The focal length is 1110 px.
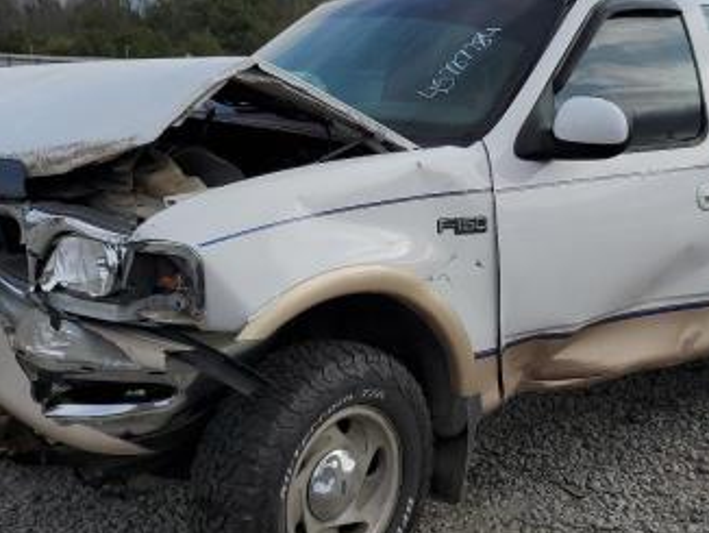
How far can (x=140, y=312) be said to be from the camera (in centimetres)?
301

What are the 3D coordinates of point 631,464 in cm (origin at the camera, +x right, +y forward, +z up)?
(123, 485, -88)

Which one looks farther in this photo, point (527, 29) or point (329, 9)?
point (329, 9)

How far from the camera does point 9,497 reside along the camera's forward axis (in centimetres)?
445

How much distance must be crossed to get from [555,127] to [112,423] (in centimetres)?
172

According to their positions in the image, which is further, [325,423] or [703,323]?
[703,323]

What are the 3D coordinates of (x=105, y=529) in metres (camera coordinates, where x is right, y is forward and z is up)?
(-0.90, 4.15, -0.96)

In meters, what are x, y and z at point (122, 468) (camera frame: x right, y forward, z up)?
(-0.67, 3.31, -0.59)

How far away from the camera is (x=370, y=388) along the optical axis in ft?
10.8

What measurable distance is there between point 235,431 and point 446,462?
914mm

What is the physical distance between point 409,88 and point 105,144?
134 centimetres

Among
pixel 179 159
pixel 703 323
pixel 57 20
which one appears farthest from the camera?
pixel 57 20

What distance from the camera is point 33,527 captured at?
4174mm

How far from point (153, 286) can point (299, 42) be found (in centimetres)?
208

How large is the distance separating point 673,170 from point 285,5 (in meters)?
53.5

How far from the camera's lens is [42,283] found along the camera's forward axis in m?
3.20

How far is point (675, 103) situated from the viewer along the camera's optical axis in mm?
4499

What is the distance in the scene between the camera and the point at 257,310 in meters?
3.03

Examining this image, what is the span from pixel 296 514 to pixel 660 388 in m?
3.23

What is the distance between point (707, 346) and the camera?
4.61m

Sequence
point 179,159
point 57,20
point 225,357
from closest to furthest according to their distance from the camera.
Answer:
point 225,357 → point 179,159 → point 57,20

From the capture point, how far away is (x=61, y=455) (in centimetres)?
348

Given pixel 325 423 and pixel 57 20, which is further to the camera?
pixel 57 20
